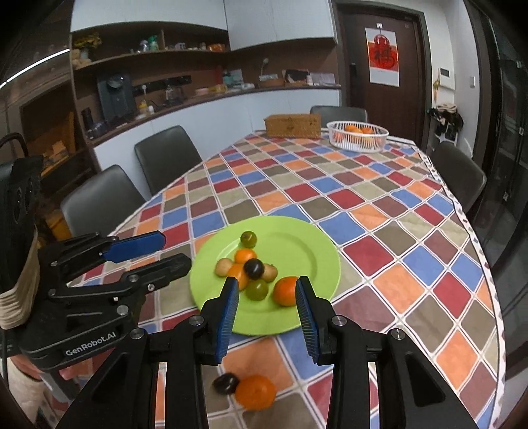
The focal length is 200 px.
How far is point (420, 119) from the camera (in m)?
1.492
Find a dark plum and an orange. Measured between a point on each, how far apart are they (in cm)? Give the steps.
Dark plum: pixel (253, 268), depth ≈ 25.1 cm
Orange: pixel (255, 391), depth ≈ 14.5 cm
Offset in the image plane ≈ 10.3 cm
Depth offset = 25.1 - 14.5 = 10.6 cm
Straight-line distance = sqrt(offset in the image plane^2 + depth offset^2) = sqrt(10.3^2 + 10.6^2) = 14.8 cm
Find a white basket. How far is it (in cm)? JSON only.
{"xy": [357, 134], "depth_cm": 61.0}
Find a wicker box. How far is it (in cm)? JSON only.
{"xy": [292, 125], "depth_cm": 83.2}
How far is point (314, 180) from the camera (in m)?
0.514
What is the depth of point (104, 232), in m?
0.658
